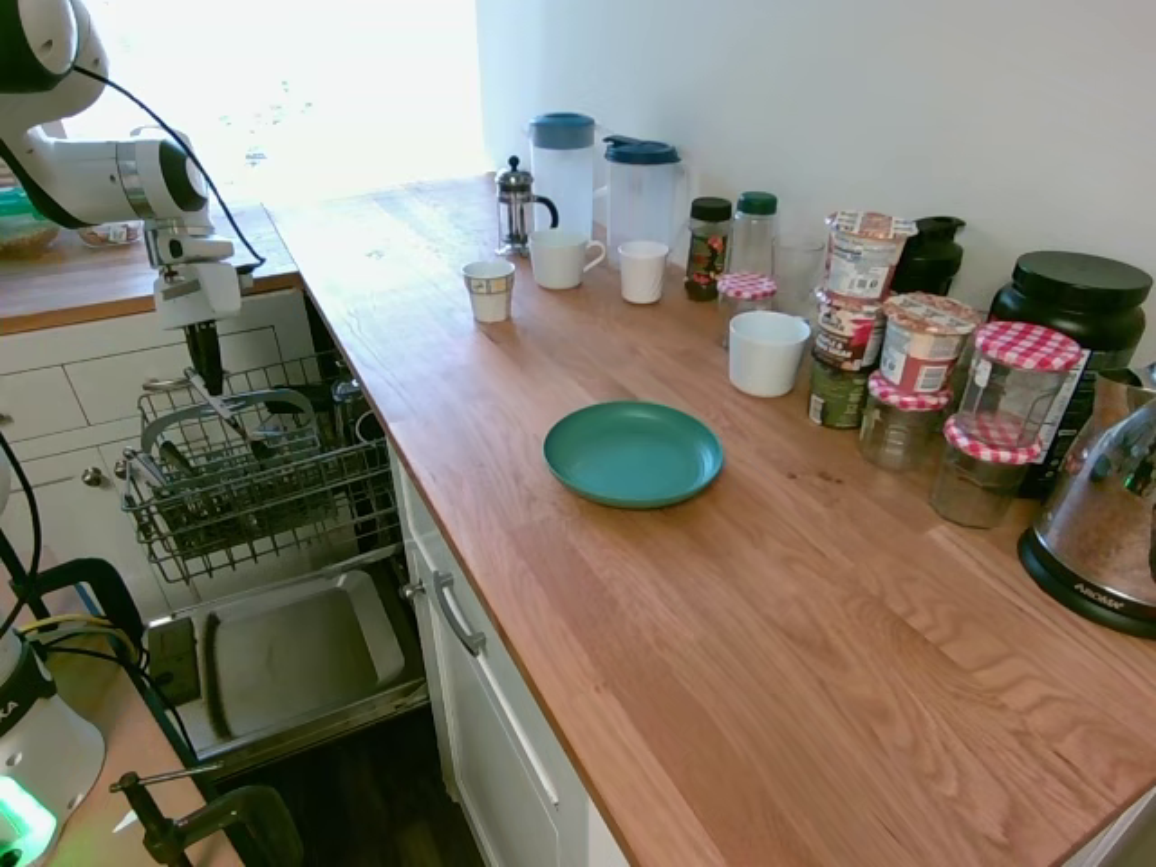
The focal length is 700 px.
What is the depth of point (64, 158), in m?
0.80
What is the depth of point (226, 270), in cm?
90.9
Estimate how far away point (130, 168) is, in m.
0.81
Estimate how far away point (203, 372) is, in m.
0.97
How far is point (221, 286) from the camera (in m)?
0.90
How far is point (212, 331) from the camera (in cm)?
96.2
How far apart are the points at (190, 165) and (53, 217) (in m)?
0.16
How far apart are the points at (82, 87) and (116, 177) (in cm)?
19.5
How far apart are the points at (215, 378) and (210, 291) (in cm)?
14.0
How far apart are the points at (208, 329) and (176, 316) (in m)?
0.06
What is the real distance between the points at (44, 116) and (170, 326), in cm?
37.8
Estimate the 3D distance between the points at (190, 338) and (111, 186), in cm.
22.3
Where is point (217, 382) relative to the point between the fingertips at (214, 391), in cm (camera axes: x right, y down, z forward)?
0.9, -1.2, -0.8
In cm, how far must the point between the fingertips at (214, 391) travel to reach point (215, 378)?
2.2
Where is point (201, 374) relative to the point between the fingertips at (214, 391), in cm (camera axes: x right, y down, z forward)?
-1.3, -2.2, -1.0
